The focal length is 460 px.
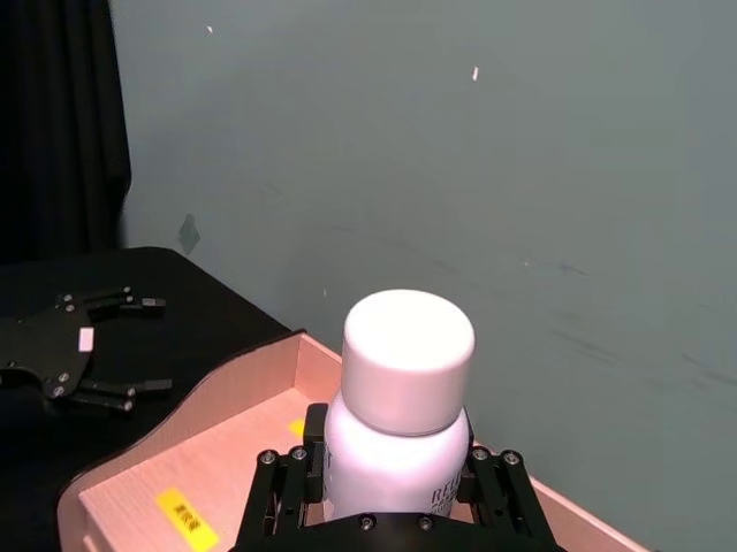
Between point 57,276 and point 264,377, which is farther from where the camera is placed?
point 57,276

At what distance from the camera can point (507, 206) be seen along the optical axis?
410 mm

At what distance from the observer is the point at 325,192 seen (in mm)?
558

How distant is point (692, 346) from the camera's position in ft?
1.110

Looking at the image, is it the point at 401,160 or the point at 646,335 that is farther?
the point at 401,160

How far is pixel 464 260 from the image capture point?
1.480ft

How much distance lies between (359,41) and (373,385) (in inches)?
18.09

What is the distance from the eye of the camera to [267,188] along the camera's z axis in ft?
2.062

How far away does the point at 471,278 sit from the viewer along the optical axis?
0.449 m

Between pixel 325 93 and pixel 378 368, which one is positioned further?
pixel 325 93

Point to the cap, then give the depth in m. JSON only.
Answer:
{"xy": [408, 345], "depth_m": 0.112}

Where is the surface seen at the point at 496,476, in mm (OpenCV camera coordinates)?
(40, 61, 136)

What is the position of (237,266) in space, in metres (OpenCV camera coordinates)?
(-0.202, -0.016, 0.716)

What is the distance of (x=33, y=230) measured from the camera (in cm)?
87.9

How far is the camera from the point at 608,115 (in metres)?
0.343

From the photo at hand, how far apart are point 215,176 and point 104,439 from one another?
16.74 inches

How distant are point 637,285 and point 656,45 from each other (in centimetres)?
17.5

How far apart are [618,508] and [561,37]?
15.91 inches
